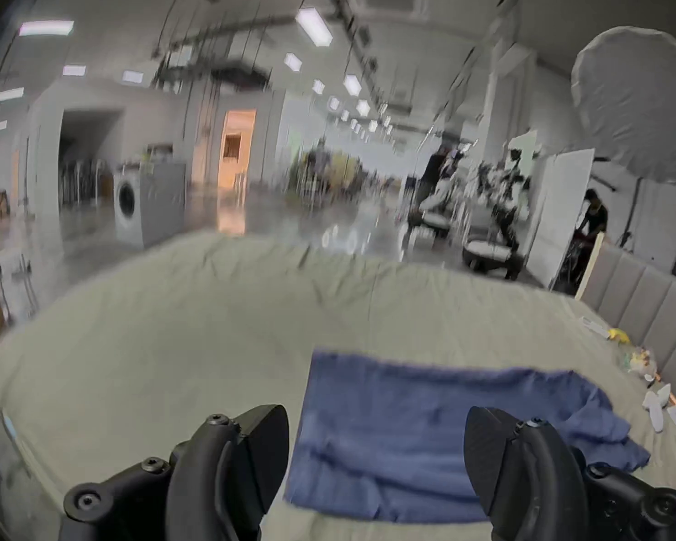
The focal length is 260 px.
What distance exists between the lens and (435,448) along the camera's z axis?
11.28 inches

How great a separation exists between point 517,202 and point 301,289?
2584 mm

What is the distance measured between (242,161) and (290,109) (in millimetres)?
1951

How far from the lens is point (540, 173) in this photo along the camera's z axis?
2.949m

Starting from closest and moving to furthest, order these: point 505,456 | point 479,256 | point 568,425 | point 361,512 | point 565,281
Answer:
1. point 505,456
2. point 361,512
3. point 568,425
4. point 479,256
5. point 565,281

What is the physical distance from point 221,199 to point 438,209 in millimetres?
4339

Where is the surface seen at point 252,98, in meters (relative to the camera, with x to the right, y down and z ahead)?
(-2.543, -4.841, 6.158)

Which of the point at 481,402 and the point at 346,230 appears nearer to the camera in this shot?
the point at 481,402

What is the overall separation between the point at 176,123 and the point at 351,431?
8.208 metres

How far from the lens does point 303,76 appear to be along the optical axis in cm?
633.8

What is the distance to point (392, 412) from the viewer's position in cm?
34.9

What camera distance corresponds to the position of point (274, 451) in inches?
3.38

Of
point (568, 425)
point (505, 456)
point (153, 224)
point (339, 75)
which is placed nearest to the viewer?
point (505, 456)

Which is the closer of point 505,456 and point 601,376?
point 505,456

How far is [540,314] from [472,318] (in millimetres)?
356

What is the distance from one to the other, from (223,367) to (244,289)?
293mm

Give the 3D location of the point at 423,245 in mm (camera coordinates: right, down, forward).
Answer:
(1165, -361, 3429)

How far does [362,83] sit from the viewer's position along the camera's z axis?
20.269ft

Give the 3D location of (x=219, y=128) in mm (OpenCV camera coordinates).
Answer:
(-3551, -4107, 6454)

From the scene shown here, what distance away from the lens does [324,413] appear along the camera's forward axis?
1.125 ft

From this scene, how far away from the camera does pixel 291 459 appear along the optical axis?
0.875 ft

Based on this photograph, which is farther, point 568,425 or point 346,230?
point 346,230

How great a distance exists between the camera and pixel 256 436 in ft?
0.255
